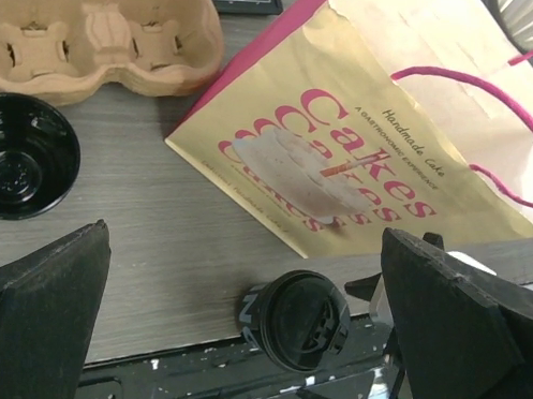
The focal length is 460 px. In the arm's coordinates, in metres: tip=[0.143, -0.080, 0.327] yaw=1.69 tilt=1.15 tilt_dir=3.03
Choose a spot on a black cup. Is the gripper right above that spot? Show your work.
Black cup: pixel (6, 151)
Spot straight below the gripper: (88, 269)
Error right in the image ~ -0.077 m
Error up in the image ~ 0.097 m
Image right, in the arm's axes = (cos(yaw), sin(yaw)) = (cos(1.69), sin(1.69)) = (-0.119, 0.993)
Image up, in the arm's axes = (-sin(yaw), cos(yaw)) = (-0.993, -0.119)
Move = error right * image right + error up * image up = -0.077 * (-0.119, 0.993) + 0.097 * (-0.993, -0.119) = (-0.087, -0.088) m
Goal = tip + move = (0.143, -0.080) + (-0.087, -0.088) = (0.056, -0.168) m
Length of the move = sqrt((-0.087)**2 + (-0.088)**2) = 0.124 m
Lined up (within 0.02 m)? 0.124 >= 0.02, so no
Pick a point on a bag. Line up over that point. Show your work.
Bag: pixel (338, 135)
Spot straight below the gripper: (88, 269)
Error right in the image ~ 0.129 m
Error up in the image ~ 0.087 m
Image right, in the arm's axes = (cos(yaw), sin(yaw)) = (cos(1.69), sin(1.69)) = (-0.119, 0.993)
Image up, in the arm's axes = (-sin(yaw), cos(yaw)) = (-0.993, -0.119)
Move = error right * image right + error up * image up = 0.129 * (-0.119, 0.993) + 0.087 * (-0.993, -0.119) = (-0.102, 0.118) m
Goal = tip + move = (0.143, -0.080) + (-0.102, 0.118) = (0.041, 0.038) m
Length of the move = sqrt((-0.102)**2 + 0.118**2) = 0.156 m
Lined up to begin with (within 0.02 m)? 0.156 >= 0.02, so no
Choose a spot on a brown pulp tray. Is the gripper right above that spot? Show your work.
Brown pulp tray: pixel (63, 39)
Spot straight below the gripper: (88, 269)
Error right in the image ~ -0.042 m
Error up in the image ~ 0.202 m
Image right, in the arm's axes = (cos(yaw), sin(yaw)) = (cos(1.69), sin(1.69)) = (-0.119, 0.993)
Image up, in the arm's axes = (-sin(yaw), cos(yaw)) = (-0.993, -0.119)
Move = error right * image right + error up * image up = -0.042 * (-0.119, 0.993) + 0.202 * (-0.993, -0.119) = (-0.196, -0.066) m
Goal = tip + move = (0.143, -0.080) + (-0.196, -0.066) = (-0.053, -0.146) m
Length of the move = sqrt((-0.196)**2 + (-0.066)**2) = 0.207 m
Lined up (within 0.02 m)? 0.207 >= 0.02, so no
